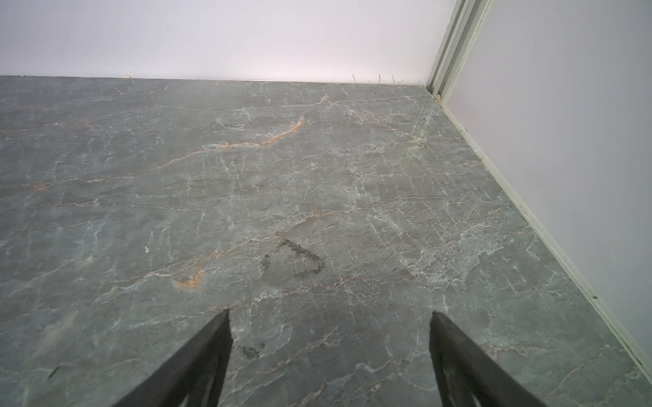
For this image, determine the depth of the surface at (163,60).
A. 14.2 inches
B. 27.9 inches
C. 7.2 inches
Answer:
A
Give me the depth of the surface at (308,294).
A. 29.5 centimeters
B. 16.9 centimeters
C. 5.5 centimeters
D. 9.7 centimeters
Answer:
B
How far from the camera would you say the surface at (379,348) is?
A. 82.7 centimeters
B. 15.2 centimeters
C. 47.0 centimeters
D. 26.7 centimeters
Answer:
B
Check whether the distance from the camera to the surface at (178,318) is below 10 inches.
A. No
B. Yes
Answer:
B
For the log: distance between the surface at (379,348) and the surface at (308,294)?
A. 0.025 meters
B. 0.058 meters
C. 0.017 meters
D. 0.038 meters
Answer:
B
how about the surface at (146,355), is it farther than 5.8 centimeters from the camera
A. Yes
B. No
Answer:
A
